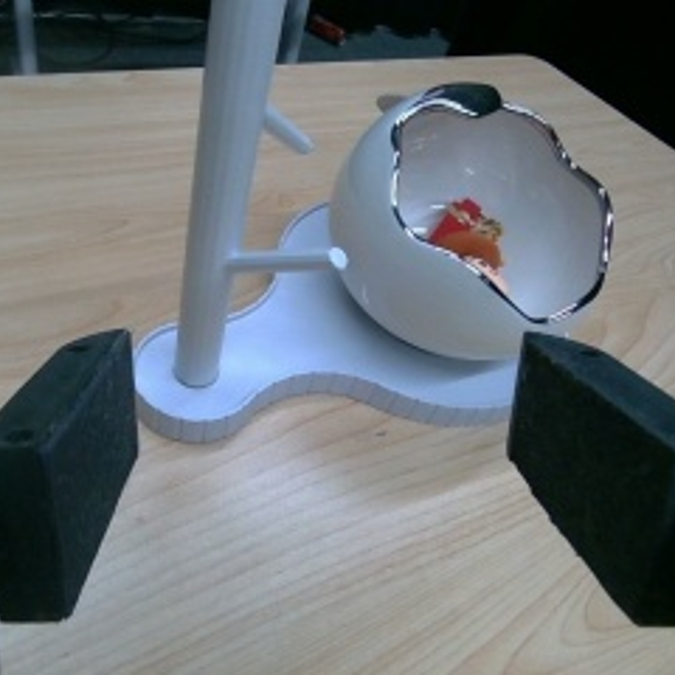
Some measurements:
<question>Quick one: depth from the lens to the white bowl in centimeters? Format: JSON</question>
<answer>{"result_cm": 33.3}</answer>
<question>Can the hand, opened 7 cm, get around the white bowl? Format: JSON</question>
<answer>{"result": false}</answer>
